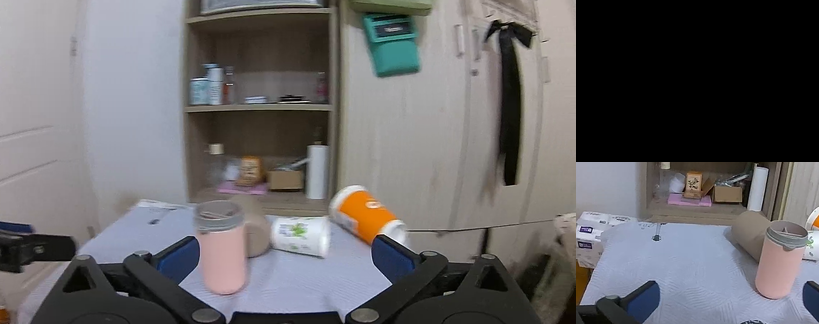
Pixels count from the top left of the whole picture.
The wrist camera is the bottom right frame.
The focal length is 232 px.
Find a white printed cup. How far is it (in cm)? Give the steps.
Location: (814, 245)
Edge pixels: (812, 261), (818, 230)
Apparent size = sqrt((818 - 812)^2 + (261 - 230)^2) = 32 px
True size ≈ 6.4 cm
Distance = focal length * true size / apparent size = 232 * 6.4 / 32 = 46.4 cm
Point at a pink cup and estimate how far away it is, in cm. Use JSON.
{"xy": [779, 262], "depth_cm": 31.1}
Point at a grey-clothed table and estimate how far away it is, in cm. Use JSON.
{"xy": [676, 267], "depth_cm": 38.8}
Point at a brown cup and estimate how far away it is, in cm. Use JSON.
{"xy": [747, 233], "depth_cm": 43.4}
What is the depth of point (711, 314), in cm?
30.1
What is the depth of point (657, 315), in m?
0.283
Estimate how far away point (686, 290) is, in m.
0.340
